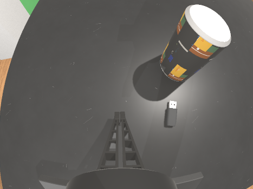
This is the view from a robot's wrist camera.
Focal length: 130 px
Q1. is the spot at pixel (70,18) nearer to camera compared to the can at pixel (194,43)
A1. Nope.

Q2. Range to the USB stick at pixel (171,114)? Use centimetres. Reply in plain English.
A2. Along the camera's viewing axis, the USB stick at pixel (171,114) is 20.1cm out.

Q3. depth check: the spot at pixel (235,19) beyond the spot at pixel (119,27)?
A3. Yep.

Q4. how far away is the USB stick at pixel (171,114) from the spot at pixel (29,73)
Use centimetres. Reply in plain English.
A4. As the crow flies, the spot at pixel (29,73) to the USB stick at pixel (171,114) is 27.7cm.

